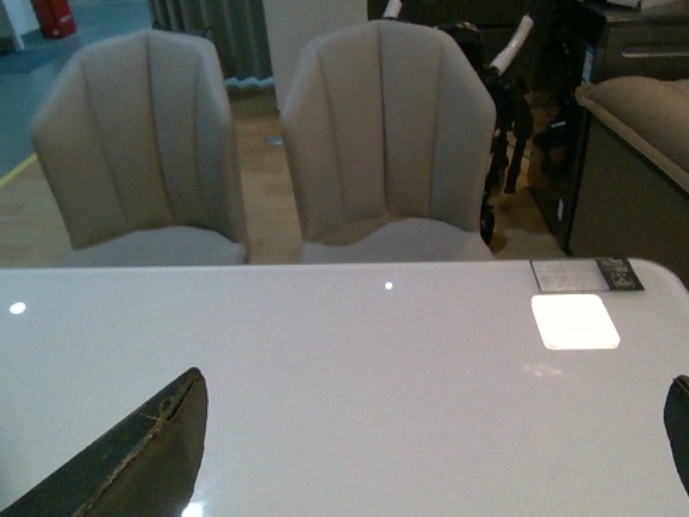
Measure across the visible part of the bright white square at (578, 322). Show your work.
Real size ≈ 9.3 cm
Endpoints: (537, 322), (612, 322)
Size in pixels = 612 - 537 = 75 px
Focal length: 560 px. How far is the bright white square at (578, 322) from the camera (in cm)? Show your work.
Depth = focal length × real size / size in pixels = 560 × 9.3 / 75 = 69.4 cm
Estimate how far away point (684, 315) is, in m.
0.69
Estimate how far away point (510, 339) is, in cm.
66.1
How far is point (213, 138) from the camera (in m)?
1.13
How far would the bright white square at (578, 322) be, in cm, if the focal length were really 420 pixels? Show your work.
Depth = focal length × real size / size in pixels = 420 × 9.3 / 75 = 52.1 cm
